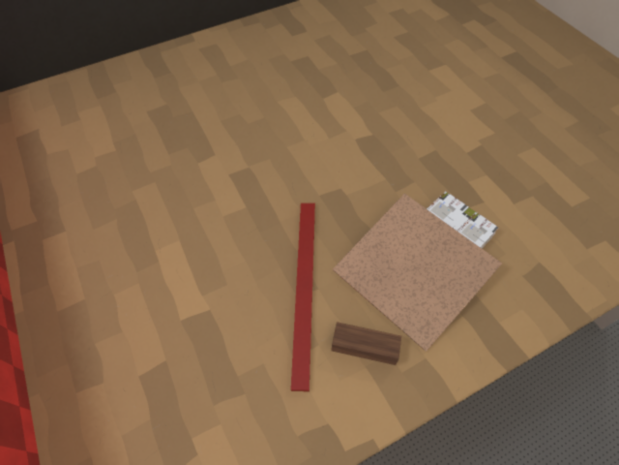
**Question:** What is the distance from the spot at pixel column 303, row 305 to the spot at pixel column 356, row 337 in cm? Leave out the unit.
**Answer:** 8.6

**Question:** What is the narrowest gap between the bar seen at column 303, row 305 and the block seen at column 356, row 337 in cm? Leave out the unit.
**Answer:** 2.6

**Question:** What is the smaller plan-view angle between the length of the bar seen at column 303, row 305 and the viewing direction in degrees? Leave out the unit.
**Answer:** 3

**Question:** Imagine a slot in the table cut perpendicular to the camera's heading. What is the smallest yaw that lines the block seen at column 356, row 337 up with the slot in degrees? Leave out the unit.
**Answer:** 13

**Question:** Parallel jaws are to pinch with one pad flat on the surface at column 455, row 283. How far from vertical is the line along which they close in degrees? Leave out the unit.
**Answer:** 13

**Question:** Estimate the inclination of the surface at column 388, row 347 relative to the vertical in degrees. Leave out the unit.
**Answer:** 90

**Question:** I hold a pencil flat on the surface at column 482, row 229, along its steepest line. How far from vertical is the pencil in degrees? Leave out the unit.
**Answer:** 90

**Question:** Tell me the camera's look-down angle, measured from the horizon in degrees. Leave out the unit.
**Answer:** 58

